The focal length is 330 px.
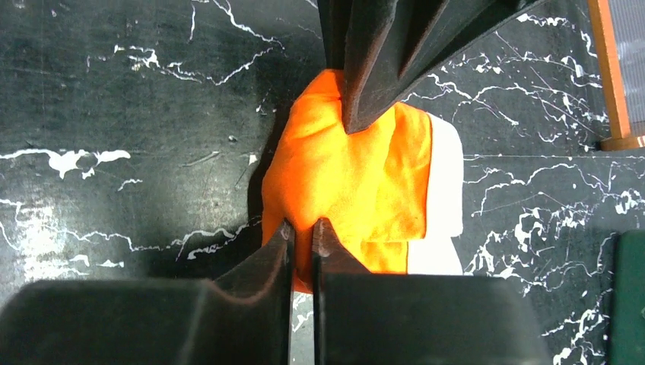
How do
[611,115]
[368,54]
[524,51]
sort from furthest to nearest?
[611,115] > [524,51] > [368,54]

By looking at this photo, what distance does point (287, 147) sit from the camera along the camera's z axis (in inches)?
5.59

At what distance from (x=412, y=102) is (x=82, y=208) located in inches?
7.35

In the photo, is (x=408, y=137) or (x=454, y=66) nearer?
(x=408, y=137)

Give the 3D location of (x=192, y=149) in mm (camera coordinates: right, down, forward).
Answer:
(-58, -16, 147)

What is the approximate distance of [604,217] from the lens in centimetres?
34.1

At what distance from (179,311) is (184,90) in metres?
0.136

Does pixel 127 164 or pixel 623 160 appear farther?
pixel 623 160

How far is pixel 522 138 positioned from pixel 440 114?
0.327ft

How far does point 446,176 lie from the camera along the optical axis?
17.6 cm

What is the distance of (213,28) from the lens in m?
0.155

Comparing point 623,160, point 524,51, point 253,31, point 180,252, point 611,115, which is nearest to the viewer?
point 180,252

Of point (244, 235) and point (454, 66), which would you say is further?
point (454, 66)

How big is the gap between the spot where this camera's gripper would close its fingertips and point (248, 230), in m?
0.029

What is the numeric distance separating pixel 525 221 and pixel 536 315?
7.9 centimetres

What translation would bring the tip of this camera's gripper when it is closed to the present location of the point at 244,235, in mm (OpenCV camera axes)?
(-29, 6, 7)

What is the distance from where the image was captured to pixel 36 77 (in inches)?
4.81

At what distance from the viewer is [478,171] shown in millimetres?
245

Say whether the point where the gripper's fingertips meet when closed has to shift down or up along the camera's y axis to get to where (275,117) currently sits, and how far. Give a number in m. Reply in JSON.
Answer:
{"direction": "up", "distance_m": 0.052}

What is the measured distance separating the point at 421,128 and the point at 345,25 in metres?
0.068

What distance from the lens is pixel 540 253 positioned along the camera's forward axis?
278 mm

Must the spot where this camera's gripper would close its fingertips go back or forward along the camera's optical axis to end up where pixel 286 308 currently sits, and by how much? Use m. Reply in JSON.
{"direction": "back", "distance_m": 0.056}

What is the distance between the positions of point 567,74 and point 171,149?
36.6cm

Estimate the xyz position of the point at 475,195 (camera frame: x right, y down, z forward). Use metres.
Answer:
(0.111, 0.007, 0.240)

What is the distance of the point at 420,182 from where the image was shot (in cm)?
17.0

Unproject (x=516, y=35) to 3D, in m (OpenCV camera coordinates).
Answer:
(0.166, -0.130, 0.281)

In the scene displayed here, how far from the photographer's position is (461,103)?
24.0 cm
